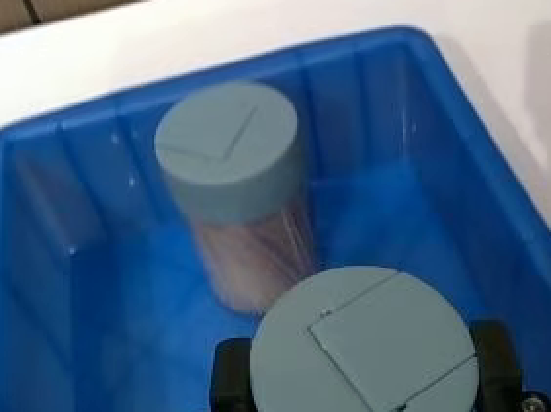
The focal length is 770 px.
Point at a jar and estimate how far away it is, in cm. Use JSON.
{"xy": [231, 153], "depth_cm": 25.0}
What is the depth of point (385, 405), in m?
0.16
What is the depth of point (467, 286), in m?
0.30
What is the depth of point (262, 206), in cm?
25.3
